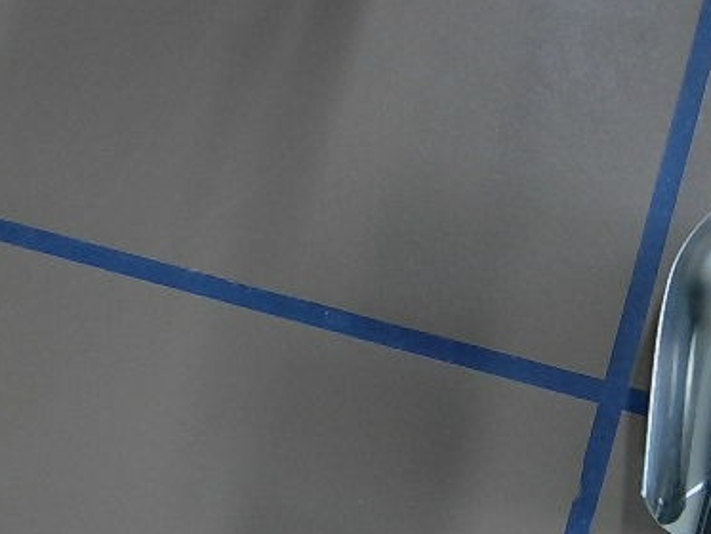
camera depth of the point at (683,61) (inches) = 15
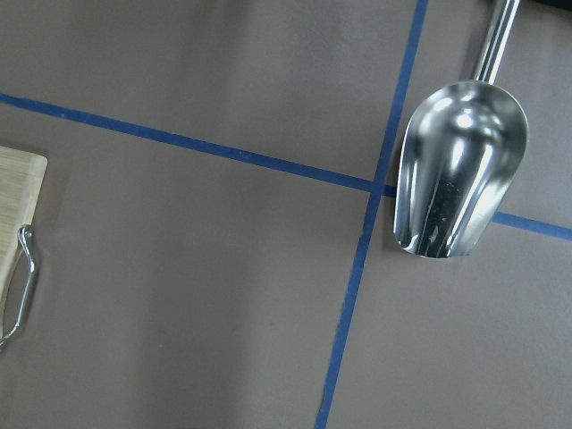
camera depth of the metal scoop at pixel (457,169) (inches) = 13
